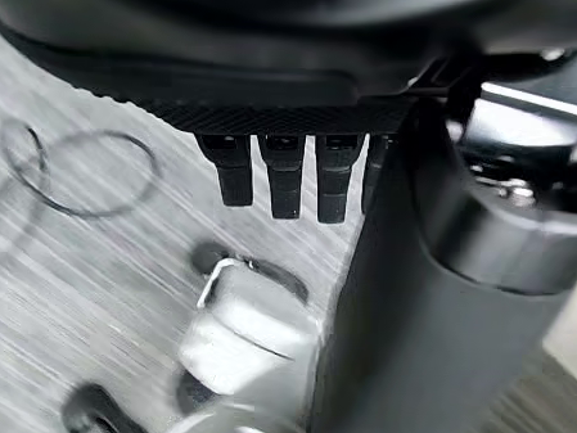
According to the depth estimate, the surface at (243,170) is 15.0 centimeters from the camera.
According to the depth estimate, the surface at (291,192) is 17.2 centimeters from the camera.
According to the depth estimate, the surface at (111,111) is 58.2 centimeters from the camera.
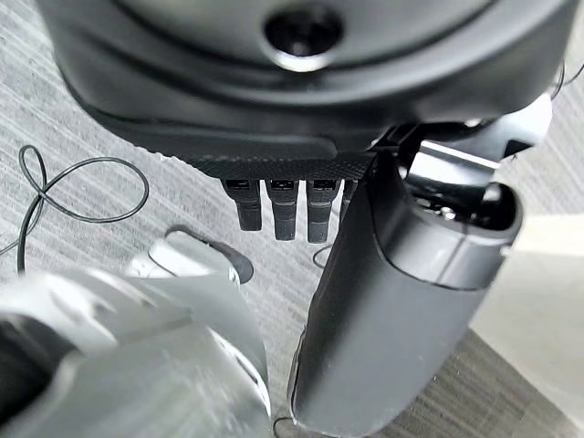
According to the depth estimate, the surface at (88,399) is 9.6 centimeters from the camera.
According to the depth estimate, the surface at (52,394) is 8.9 centimeters from the camera.
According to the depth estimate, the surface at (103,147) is 52.3 centimeters from the camera.
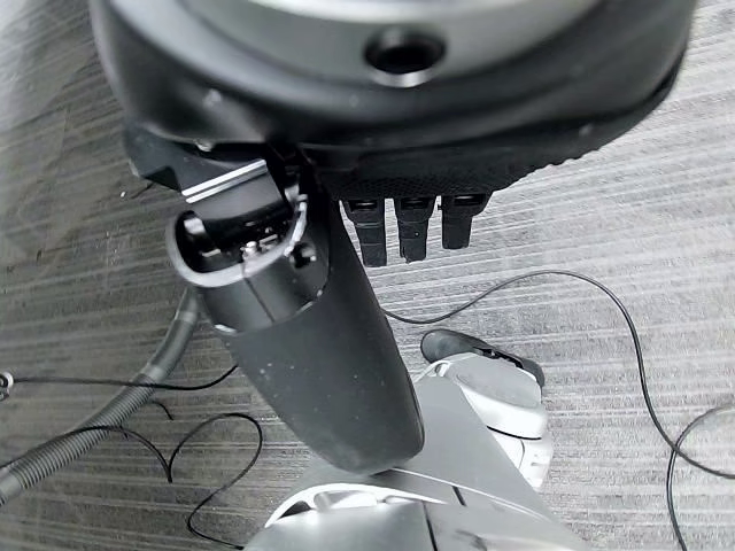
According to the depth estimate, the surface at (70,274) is 94.0 centimeters from the camera.
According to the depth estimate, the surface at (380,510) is 11.1 centimeters from the camera.
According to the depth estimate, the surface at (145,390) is 67.1 centimeters from the camera.
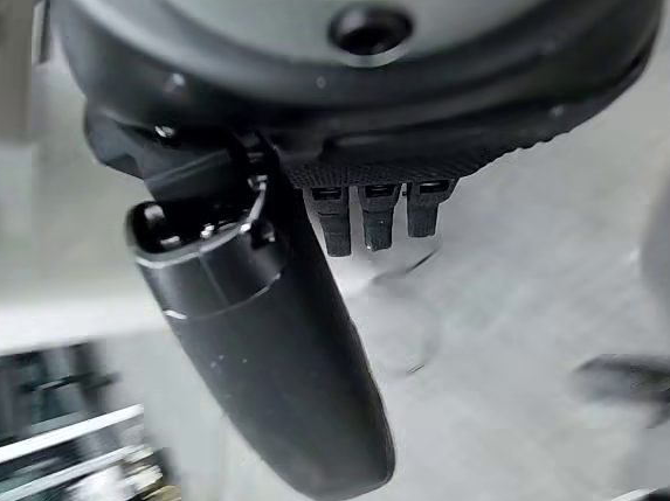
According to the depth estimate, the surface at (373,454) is 8.6 centimeters from the camera.
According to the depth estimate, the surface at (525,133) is 6.3 centimeters from the camera.
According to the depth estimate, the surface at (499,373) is 63.2 centimeters from the camera.
